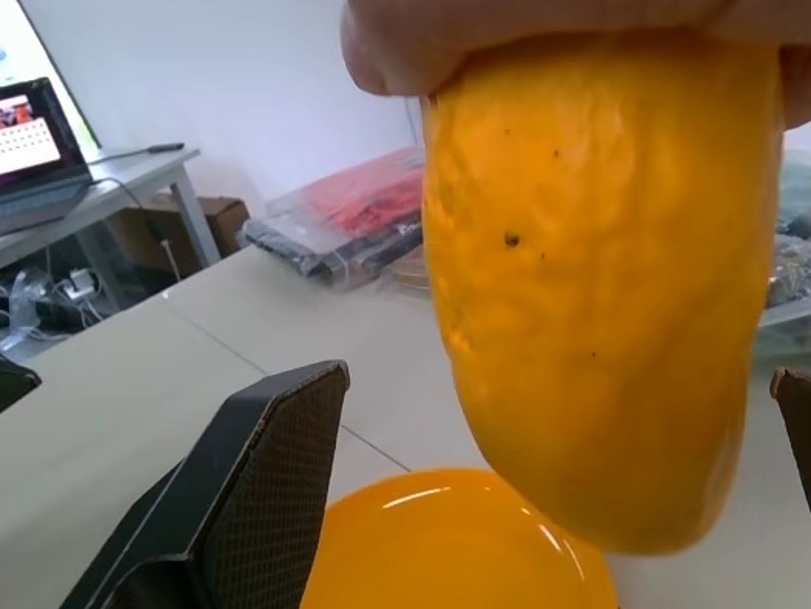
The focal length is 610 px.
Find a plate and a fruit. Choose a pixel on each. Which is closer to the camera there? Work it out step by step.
Plate: pixel (452, 606), depth ~ 32.7 cm
Fruit: pixel (603, 167), depth ~ 6.5 cm
Comparison: 6.5 < 32.7
Answer: fruit
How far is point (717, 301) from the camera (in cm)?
7.2
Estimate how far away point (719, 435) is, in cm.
8.5
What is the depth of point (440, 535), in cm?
36.5
